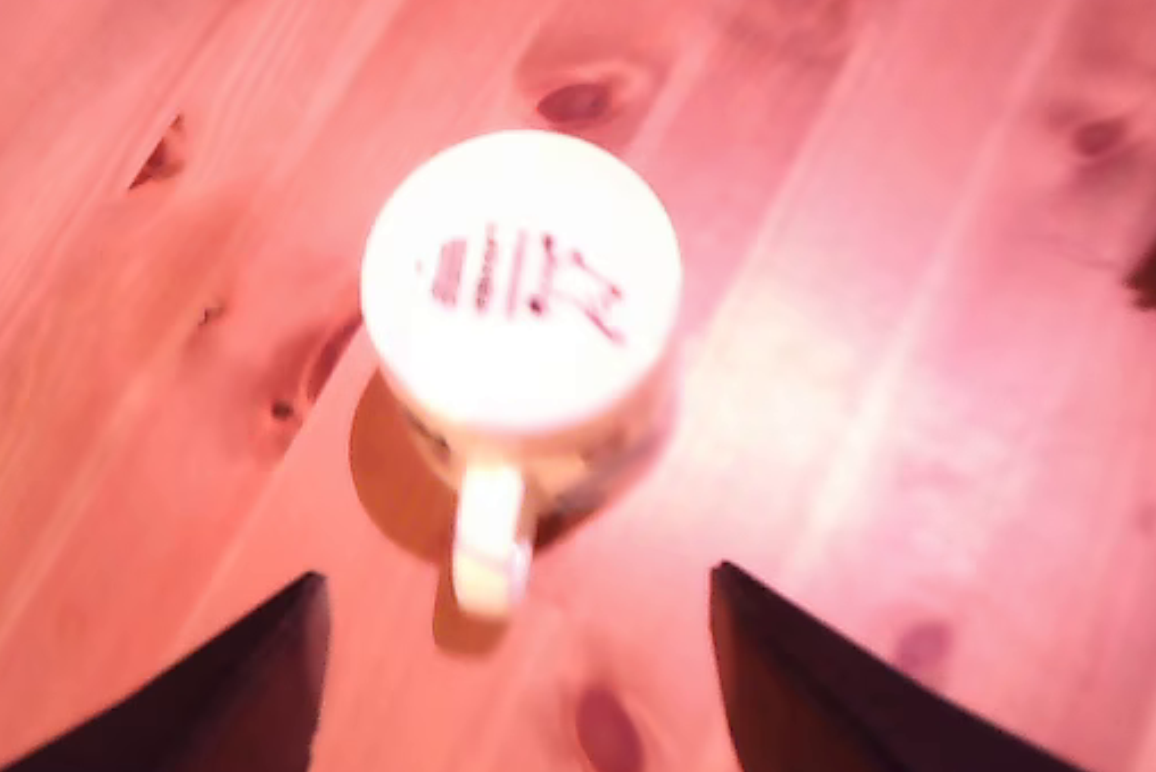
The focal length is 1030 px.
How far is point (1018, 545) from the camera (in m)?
0.276
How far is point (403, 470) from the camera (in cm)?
30.1
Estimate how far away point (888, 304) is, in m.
0.299
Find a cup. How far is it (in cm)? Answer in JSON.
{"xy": [519, 272], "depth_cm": 23.0}
